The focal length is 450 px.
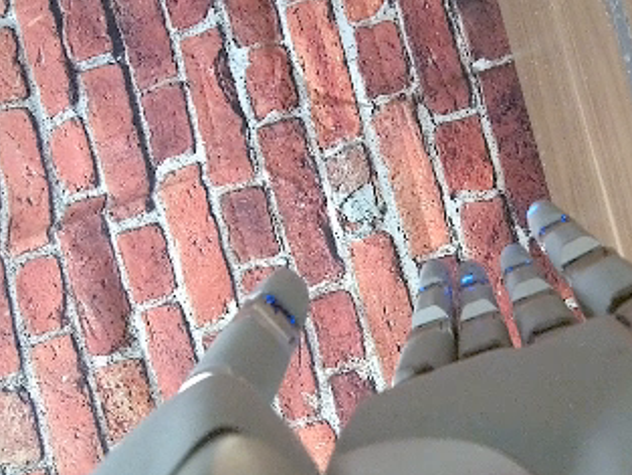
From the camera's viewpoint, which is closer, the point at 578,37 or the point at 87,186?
the point at 578,37

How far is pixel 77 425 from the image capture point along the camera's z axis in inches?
24.28

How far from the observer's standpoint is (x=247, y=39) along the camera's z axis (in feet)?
1.93

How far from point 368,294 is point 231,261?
0.17 m

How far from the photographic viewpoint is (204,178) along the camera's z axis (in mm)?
596

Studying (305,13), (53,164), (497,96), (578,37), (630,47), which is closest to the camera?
(630,47)

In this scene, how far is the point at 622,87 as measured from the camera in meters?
0.25

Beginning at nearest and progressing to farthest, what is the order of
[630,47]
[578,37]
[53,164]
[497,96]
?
1. [630,47]
2. [578,37]
3. [497,96]
4. [53,164]

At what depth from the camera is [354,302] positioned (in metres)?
0.55

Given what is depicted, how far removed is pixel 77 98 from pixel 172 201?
17.8 cm

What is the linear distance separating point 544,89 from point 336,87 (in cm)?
24.9

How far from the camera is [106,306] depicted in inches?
24.36

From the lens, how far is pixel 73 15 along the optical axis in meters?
0.65

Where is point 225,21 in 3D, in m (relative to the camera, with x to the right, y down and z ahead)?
(-0.105, -0.248, 0.599)

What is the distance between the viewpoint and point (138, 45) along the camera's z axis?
62.7 centimetres

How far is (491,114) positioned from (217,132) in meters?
0.34

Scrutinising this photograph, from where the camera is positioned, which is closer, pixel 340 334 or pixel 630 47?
pixel 630 47

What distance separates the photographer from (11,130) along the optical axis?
26.52 inches

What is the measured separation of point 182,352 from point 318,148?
0.930ft

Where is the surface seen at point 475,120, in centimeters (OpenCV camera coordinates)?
(19.0, -12.8, 50.4)

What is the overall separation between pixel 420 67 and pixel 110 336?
0.48 meters

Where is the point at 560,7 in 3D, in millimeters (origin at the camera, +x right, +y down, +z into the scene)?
(191, -167, 319)

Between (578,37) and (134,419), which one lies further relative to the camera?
(134,419)
